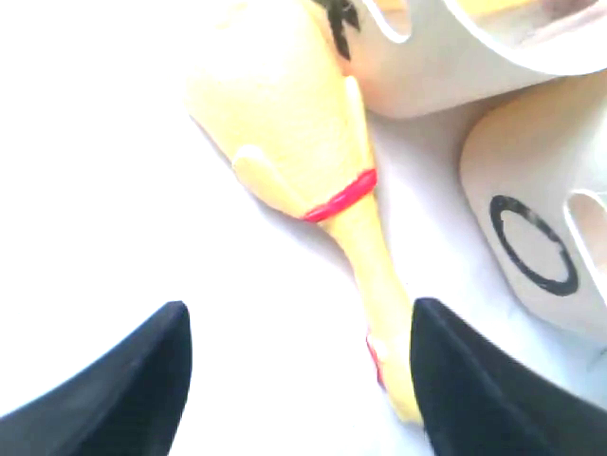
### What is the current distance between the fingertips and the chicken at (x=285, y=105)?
~13.1 centimeters

